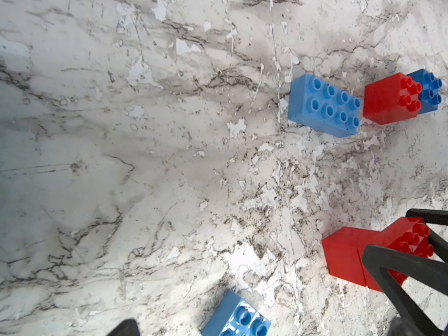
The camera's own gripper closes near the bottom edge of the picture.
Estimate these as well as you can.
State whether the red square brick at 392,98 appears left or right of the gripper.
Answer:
right
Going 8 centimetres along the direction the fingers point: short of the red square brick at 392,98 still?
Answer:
yep
